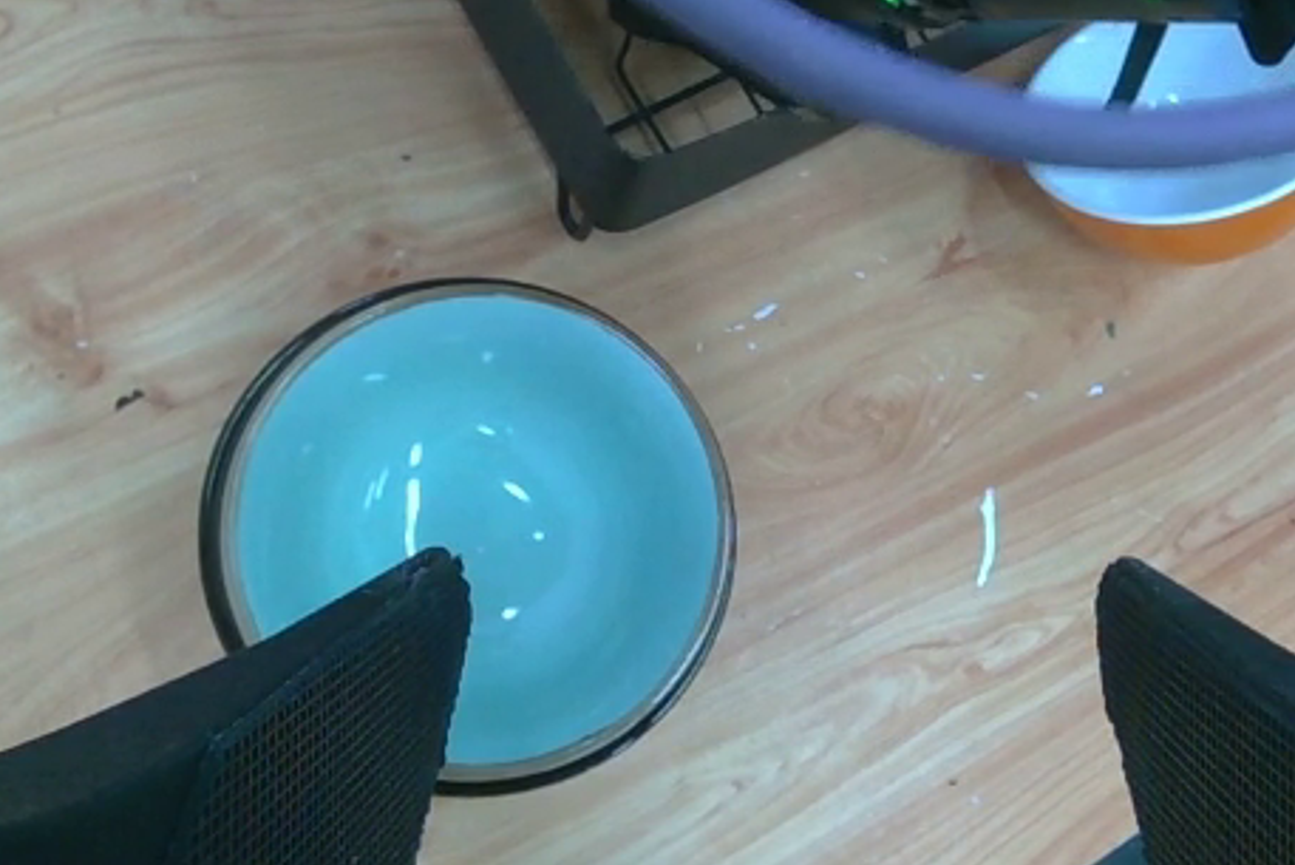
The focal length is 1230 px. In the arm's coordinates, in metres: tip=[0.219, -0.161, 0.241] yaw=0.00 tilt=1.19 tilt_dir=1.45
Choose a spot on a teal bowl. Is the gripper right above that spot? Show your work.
Teal bowl: pixel (466, 421)
Where the gripper would land: (587, 683)
Gap right in the image ≈ -0.036 m
Gap up in the image ≈ 0.067 m
Image right, in the arm's axes = (cos(yaw), sin(yaw)) = (cos(0.00), sin(0.00)) = (1.000, 0.000)
Image up, in the arm's axes = (-sin(yaw), cos(yaw)) = (0.000, 1.000)
Move = gap right · image right + gap up · image up = -0.036 · (1.000, 0.000) + 0.067 · (0.000, 1.000) = (-0.036, 0.067) m
Goal = tip + move = (0.219, -0.161) + (-0.036, 0.067) = (0.183, -0.094) m
Length of the move = √((-0.036)² + 0.067²) = 0.076 m
Lined up (within 0.02 m)? 0.076 ≥ 0.02, so no
